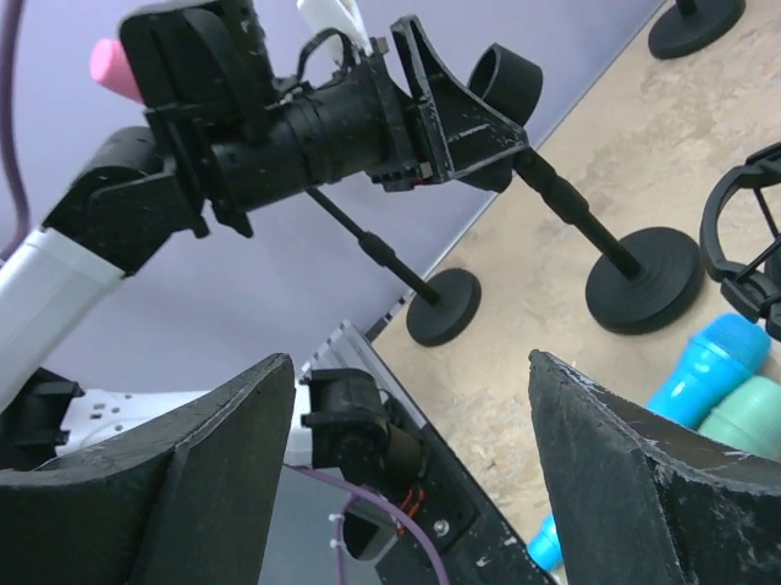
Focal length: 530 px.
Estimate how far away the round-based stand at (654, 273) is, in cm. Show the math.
Actual size ~ 10.8 cm
Endpoints: (600, 323), (692, 241)
Size in pixels = sqrt((692 - 600)**2 + (323 - 241)**2) = 123 px
Distance = focal length * actual size / size in pixels = 530 * 10.8 / 123 = 46.5 cm
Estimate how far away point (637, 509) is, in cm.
7.5
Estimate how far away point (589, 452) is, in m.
0.097
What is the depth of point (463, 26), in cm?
70.3
